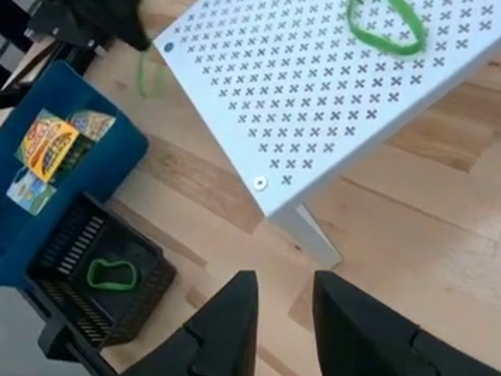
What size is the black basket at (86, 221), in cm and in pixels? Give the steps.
Real size ~ 11.7 cm
Opposite edges: (67, 322), (133, 229)
Size in pixels = sqrt((133 - 67)**2 + (322 - 229)**2) = 114 px
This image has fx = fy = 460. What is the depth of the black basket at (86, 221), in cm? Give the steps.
Distance from the camera = focal length * real size / size in pixels = 460 * 11.7 / 114 = 47.2 cm
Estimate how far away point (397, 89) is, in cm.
26.9
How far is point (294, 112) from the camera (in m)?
0.30
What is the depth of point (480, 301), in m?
0.33
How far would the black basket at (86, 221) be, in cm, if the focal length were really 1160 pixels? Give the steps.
Distance from the camera = focal length * real size / size in pixels = 1160 * 11.7 / 114 = 119.1 cm
